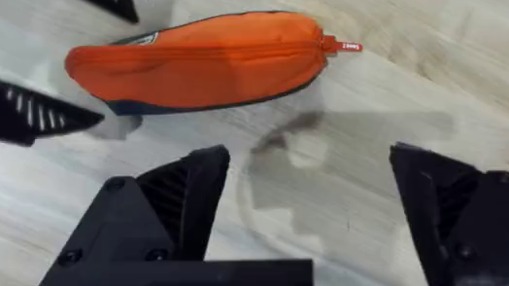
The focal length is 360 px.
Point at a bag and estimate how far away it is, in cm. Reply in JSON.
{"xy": [239, 58], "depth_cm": 30.0}
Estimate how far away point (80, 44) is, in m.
0.38
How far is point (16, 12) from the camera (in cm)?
37.3
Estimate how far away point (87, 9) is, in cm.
37.5
